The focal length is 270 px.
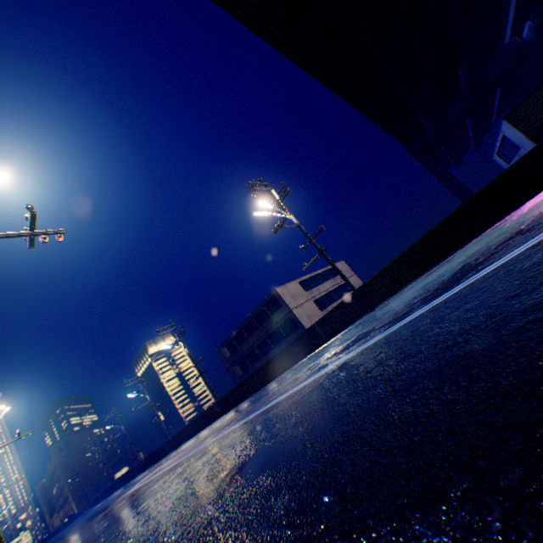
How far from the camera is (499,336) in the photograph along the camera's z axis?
2.33 m

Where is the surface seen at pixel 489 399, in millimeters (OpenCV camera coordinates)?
(1365, 801, 1703)

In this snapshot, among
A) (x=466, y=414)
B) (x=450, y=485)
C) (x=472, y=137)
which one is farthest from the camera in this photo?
(x=472, y=137)

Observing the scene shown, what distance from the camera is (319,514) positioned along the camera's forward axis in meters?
1.85

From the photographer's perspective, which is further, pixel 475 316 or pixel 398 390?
pixel 475 316

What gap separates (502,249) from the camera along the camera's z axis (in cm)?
543

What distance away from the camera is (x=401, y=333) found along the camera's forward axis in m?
4.96

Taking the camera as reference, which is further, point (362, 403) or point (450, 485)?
point (362, 403)

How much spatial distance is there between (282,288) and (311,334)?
15149mm

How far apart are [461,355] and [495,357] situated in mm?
461

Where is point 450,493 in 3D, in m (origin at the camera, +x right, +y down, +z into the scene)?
(0.85, 1.06, 1.29)

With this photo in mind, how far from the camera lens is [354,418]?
9.57 ft

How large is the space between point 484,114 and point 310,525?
7758 centimetres

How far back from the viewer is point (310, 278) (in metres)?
38.4

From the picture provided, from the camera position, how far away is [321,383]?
595 centimetres

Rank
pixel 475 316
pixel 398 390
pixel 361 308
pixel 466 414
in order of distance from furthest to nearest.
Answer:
1. pixel 361 308
2. pixel 475 316
3. pixel 398 390
4. pixel 466 414

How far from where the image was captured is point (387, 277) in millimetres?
13203

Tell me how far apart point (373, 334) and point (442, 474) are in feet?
19.1

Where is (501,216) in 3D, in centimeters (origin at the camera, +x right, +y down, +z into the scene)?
(871, -207, 1027)

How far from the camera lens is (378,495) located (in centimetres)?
161

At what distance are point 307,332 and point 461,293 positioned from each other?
1264 centimetres

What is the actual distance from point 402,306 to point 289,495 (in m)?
6.63
